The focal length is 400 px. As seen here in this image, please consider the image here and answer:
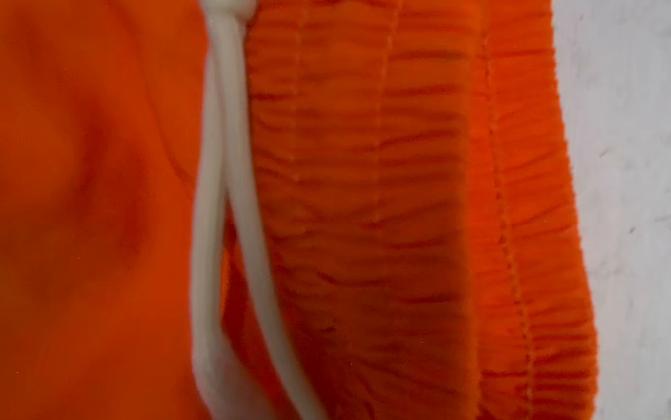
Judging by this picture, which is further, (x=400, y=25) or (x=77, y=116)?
(x=77, y=116)

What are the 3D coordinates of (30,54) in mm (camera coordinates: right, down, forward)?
(-73, -35, 123)

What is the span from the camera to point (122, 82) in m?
0.12

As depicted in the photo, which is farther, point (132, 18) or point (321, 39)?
point (132, 18)

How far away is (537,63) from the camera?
0.270 ft

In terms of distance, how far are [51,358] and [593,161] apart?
15.3 cm

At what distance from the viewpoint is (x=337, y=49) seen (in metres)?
0.08

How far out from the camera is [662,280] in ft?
0.26

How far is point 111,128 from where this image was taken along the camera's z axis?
0.12 meters

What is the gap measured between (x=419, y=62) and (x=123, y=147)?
8.3 cm

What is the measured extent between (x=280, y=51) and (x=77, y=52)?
2.41 inches

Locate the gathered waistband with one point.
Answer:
(413,270)

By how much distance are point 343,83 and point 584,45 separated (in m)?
0.06

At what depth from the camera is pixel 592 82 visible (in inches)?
3.56

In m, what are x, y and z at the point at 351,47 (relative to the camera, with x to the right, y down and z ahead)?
(0.004, -0.028, 0.079)

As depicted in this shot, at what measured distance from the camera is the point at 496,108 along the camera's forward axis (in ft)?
0.27

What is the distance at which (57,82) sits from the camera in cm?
12.1
